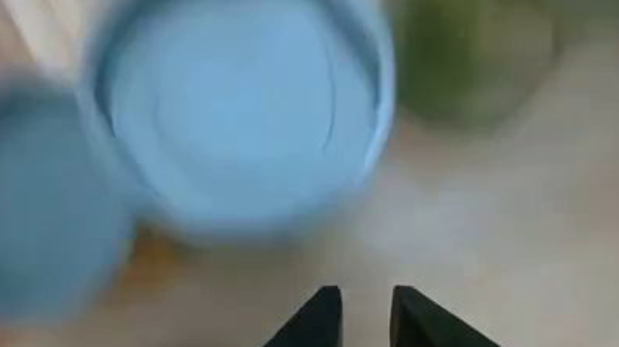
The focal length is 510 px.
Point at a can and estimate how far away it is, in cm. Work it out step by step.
Location: (238, 88)
Endpoints: (82, 105), (393, 79)
Size in the image = sqrt((393 - 82)^2 + (105 - 79)^2) = 312 px
Physical size ≈ 6.7 cm
Distance = focal length * physical size / size in the image = 510 * 6.7 / 312 = 11.0 cm
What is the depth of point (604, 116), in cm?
18.5
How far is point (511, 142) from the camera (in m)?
0.18
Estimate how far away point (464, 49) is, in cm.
13.4
